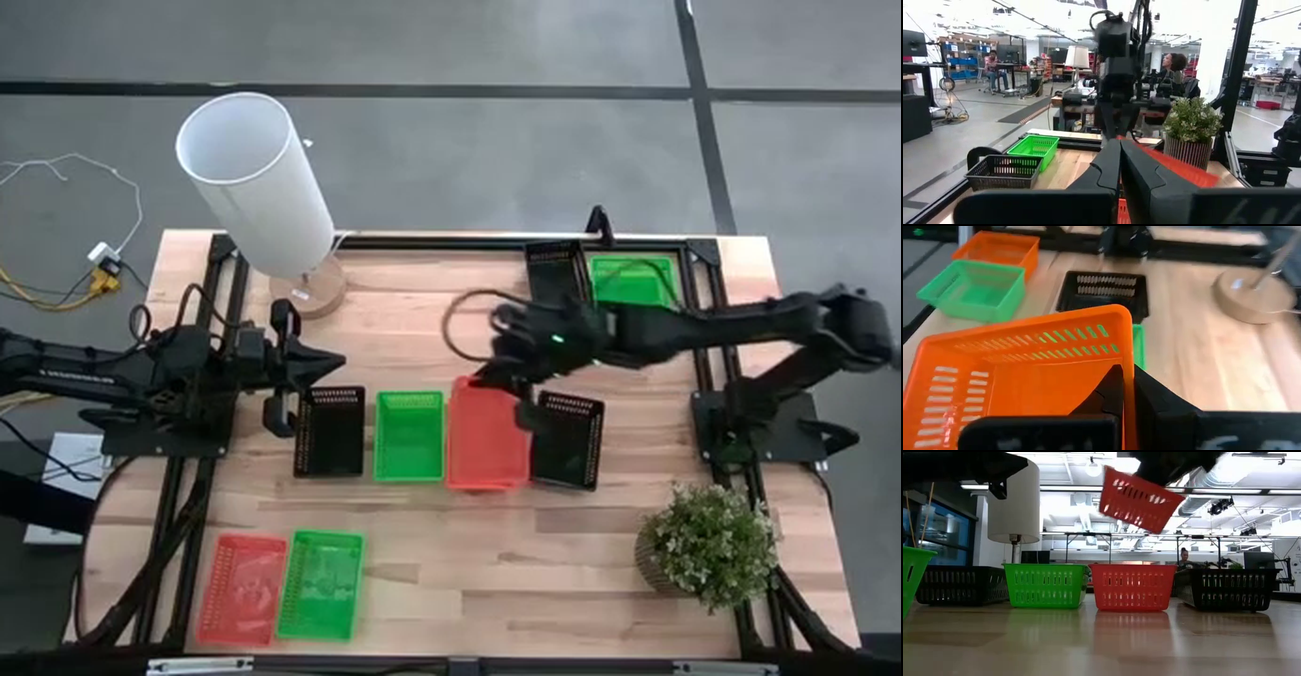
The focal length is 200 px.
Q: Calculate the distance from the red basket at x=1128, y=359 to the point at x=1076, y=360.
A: 8.0 cm
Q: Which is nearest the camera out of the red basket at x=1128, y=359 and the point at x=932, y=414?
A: The red basket at x=1128, y=359
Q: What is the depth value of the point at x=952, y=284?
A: 39.1 cm
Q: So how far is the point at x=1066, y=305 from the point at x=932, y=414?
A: 25.3 cm
